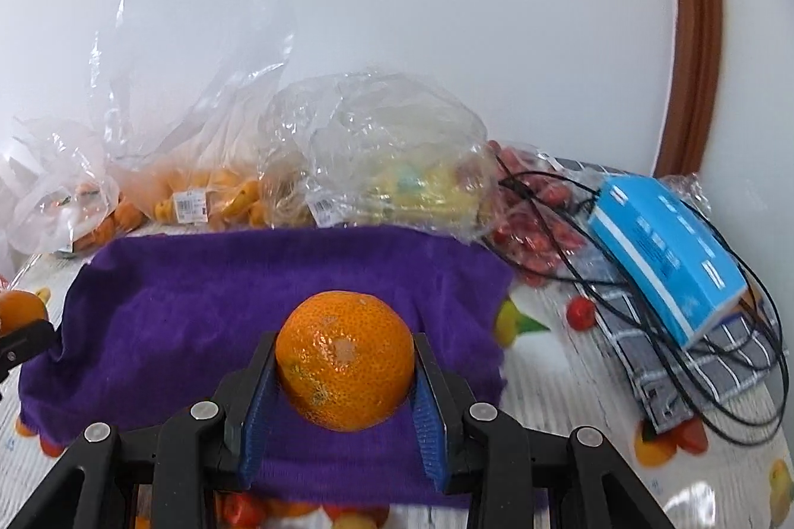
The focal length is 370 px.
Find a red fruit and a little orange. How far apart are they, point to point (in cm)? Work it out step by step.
Red fruit: pixel (582, 312), depth ≈ 23.4 cm
Little orange: pixel (342, 347), depth ≈ 9.7 cm
Offset in the image plane ≈ 18.4 cm
Depth offset = 23.4 - 9.7 = 13.7 cm
Straight-line distance = √(offset in the image plane² + depth offset²) = √(18.4² + 13.7²) = 22.9 cm
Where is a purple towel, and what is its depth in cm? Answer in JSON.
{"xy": [160, 315], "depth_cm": 29.4}
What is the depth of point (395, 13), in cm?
34.9
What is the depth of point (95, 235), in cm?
38.0
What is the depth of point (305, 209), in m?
0.343
